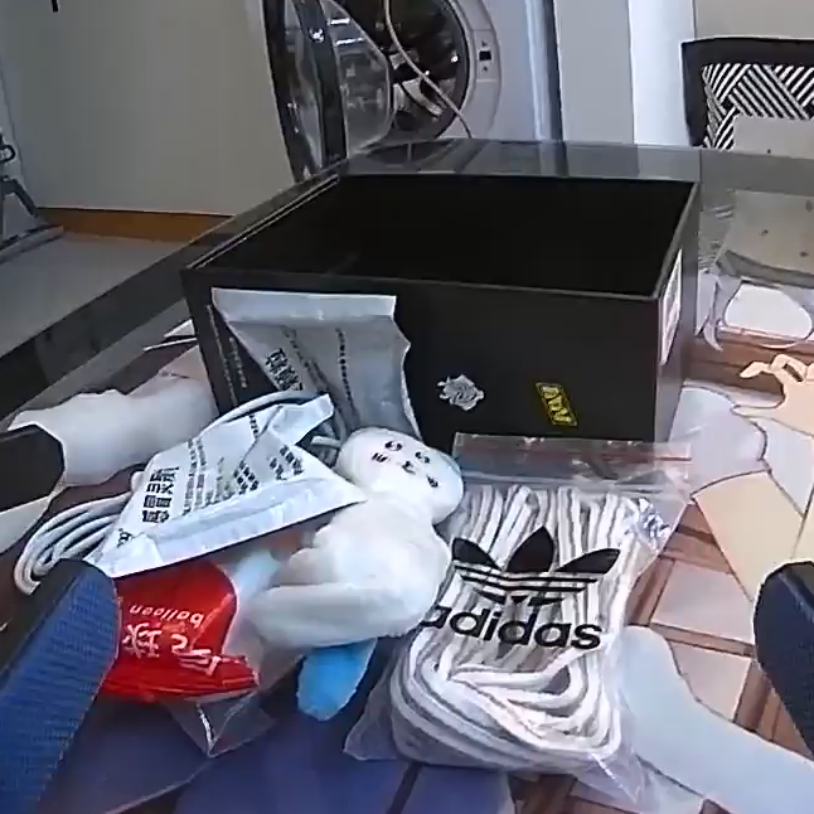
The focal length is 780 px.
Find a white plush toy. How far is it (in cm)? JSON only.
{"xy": [369, 572], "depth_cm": 16.1}
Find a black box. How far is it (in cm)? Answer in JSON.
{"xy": [537, 294], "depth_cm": 22.9}
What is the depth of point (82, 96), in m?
1.911
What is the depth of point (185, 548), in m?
0.172
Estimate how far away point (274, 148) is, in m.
1.685
